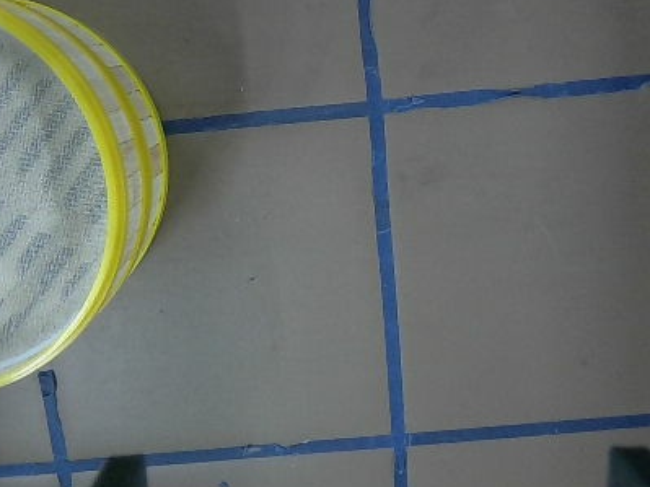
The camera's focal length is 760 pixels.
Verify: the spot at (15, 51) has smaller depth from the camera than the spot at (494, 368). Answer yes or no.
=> Yes.
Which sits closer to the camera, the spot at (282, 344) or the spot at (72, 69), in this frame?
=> The spot at (72, 69).
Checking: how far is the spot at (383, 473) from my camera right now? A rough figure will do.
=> 22 inches.
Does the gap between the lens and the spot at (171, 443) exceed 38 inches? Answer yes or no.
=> No.
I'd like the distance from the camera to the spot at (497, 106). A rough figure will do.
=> 19 inches.
